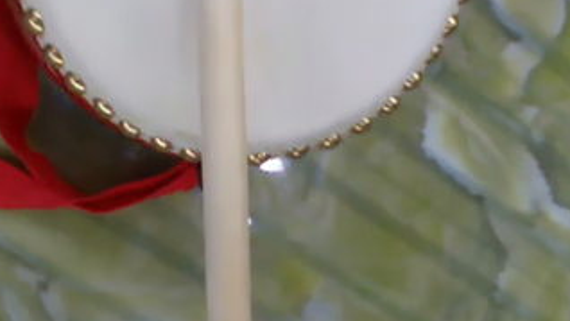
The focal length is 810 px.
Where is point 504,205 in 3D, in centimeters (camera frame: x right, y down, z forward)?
(12.1, 2.5, 45.5)

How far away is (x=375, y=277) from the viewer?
44.9cm

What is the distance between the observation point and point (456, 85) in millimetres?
430

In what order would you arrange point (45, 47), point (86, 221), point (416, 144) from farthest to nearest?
1. point (416, 144)
2. point (86, 221)
3. point (45, 47)

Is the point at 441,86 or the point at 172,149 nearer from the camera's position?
the point at 172,149

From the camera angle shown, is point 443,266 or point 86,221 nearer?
point 86,221

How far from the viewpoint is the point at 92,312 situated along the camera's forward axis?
0.42m

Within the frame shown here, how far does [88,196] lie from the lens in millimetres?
373

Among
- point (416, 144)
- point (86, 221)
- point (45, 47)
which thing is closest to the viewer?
point (45, 47)

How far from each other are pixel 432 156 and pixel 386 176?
27 millimetres

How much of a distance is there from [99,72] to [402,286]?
9.39 inches

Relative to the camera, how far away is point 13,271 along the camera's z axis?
0.40m

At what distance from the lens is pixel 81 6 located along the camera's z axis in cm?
27.2

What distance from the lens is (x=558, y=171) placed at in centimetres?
45.7

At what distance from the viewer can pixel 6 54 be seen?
357 millimetres

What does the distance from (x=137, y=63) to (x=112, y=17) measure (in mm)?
18

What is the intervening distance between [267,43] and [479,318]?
0.833ft

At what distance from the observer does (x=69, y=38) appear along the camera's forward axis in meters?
0.28

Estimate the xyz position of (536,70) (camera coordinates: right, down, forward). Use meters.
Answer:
(0.133, -0.047, 0.439)

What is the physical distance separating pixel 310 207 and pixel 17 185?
15.1 cm

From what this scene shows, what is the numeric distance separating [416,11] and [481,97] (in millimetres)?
151

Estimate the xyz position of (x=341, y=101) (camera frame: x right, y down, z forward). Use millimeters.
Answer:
(21, -22, 299)

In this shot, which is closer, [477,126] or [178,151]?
[178,151]
